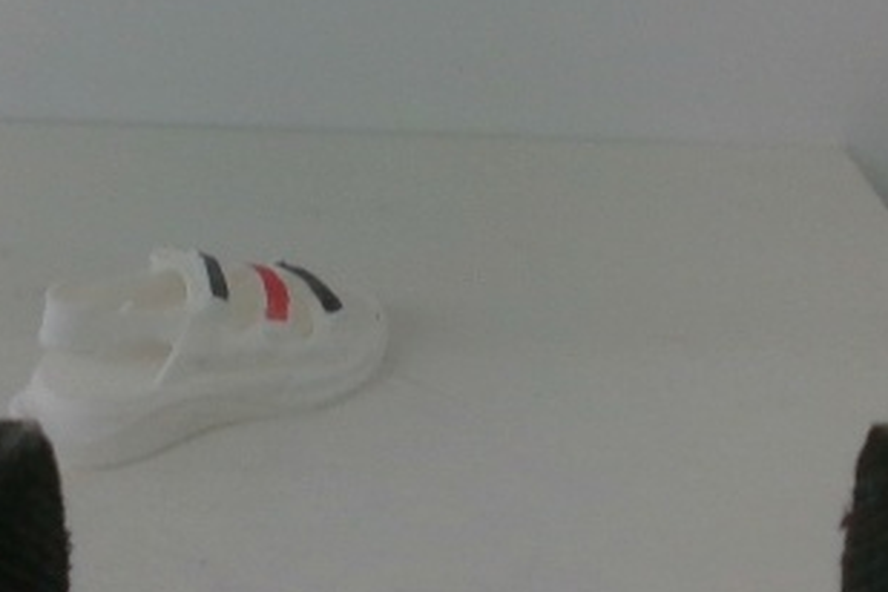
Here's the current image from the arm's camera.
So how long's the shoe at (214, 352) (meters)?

0.118 meters end to end.

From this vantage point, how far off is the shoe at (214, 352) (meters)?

Estimated at 0.424 meters.

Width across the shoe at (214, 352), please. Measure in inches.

Roughly 2.5 inches.

